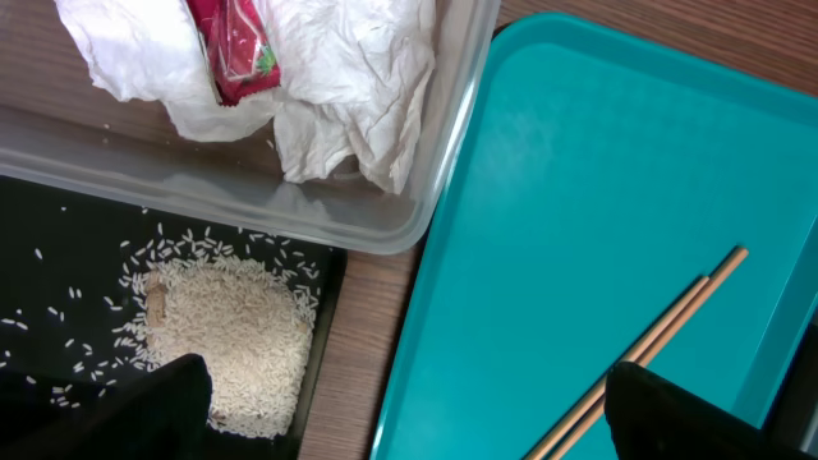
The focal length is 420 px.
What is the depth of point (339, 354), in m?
0.294
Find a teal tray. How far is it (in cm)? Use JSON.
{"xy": [637, 161], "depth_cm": 28.7}
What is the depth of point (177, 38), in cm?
22.9
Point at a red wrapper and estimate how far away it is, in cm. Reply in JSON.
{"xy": [246, 72], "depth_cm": 21.9}
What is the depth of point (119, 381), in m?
0.277
